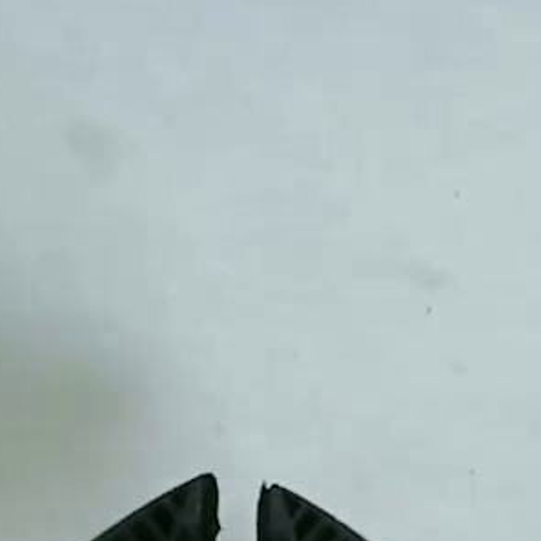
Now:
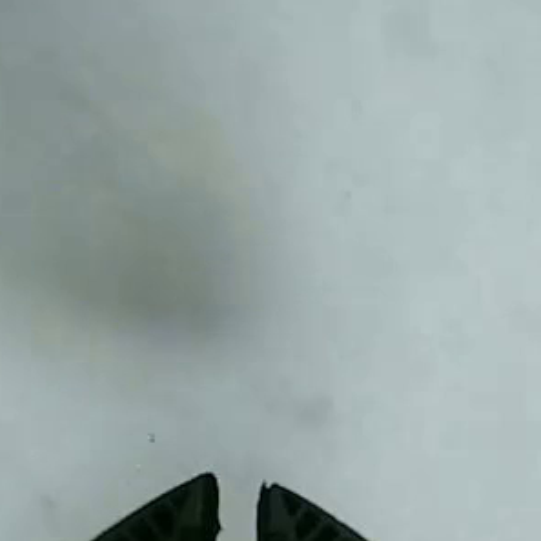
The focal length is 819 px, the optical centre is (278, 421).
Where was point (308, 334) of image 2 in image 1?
out of view
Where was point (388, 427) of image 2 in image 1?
out of view
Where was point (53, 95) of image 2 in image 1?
out of view
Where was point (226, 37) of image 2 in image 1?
out of view
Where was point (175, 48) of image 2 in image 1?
out of view
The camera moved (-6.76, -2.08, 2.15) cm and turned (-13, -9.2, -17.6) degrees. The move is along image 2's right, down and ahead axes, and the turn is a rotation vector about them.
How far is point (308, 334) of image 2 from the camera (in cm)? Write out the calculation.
In image 1: out of view, so can't triangulate
Depth by eye ≈ 15.4 cm
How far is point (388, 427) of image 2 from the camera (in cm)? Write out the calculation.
In image 1: out of view, so can't triangulate
Depth by eye ≈ 16.2 cm
